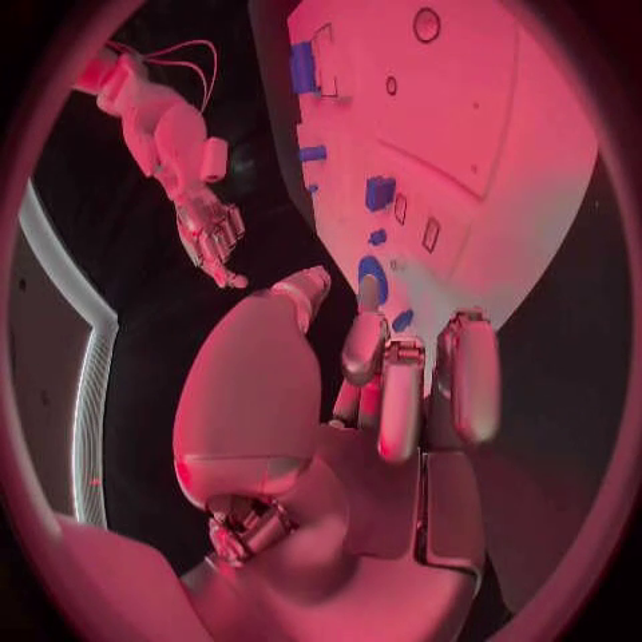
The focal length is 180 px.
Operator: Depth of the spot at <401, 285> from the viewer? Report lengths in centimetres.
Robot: Around 20.2 centimeters.
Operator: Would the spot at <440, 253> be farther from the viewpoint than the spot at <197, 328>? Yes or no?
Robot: No.
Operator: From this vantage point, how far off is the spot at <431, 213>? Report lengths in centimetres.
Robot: Around 12.0 centimeters.
